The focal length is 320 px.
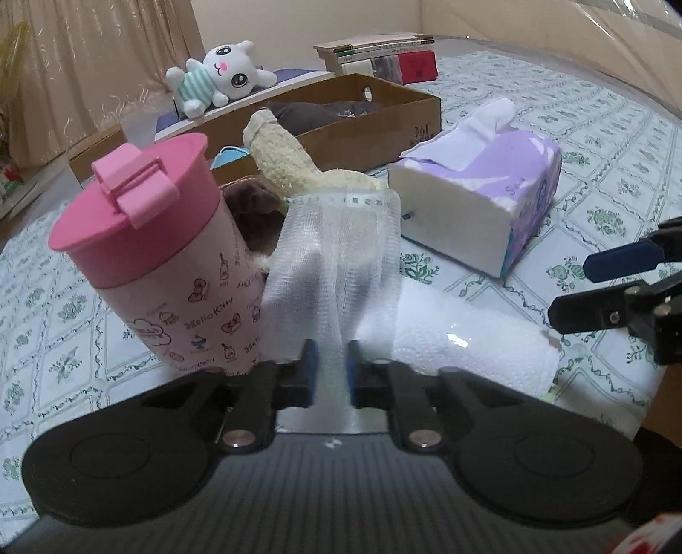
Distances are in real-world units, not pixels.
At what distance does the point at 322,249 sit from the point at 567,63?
137.6cm

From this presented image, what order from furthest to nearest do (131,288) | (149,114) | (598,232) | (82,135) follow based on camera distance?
(82,135)
(149,114)
(598,232)
(131,288)

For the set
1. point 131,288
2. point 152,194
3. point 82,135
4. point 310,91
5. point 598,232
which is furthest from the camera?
point 82,135

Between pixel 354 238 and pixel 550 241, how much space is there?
0.560 feet

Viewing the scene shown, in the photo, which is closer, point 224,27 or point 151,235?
point 151,235

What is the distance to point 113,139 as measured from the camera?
0.45 metres

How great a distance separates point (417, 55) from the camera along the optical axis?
1.834ft

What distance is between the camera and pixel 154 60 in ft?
4.63

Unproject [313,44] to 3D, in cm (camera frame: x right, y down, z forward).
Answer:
(-9.0, -107.6, 123.9)

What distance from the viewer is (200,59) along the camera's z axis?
122.9cm

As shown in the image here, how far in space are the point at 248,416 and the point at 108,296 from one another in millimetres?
99

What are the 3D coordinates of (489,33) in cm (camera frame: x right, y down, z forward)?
(76.8, -115.3, 108.5)

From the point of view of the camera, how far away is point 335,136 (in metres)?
0.29

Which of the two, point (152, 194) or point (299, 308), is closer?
point (152, 194)

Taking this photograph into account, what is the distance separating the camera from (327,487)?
4.7cm

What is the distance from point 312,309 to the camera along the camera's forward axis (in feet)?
0.52

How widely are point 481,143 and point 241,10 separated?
1.40m

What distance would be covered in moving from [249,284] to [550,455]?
0.15m

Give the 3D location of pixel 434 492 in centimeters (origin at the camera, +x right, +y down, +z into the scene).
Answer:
(1.8, 4.0, 4.4)

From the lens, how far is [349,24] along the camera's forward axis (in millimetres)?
1244

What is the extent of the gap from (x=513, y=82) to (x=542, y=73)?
0.27 metres

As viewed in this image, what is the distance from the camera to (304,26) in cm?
116.6

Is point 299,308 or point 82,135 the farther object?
point 82,135
